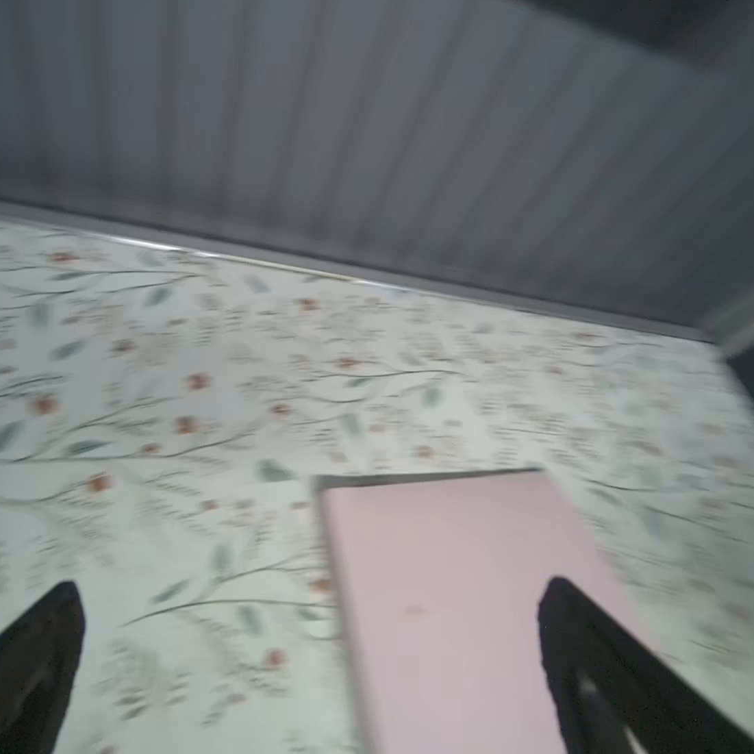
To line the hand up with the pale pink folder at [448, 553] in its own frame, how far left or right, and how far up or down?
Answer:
0.116 m to the right, 0.225 m down
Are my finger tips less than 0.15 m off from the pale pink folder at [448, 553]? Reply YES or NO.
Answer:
NO
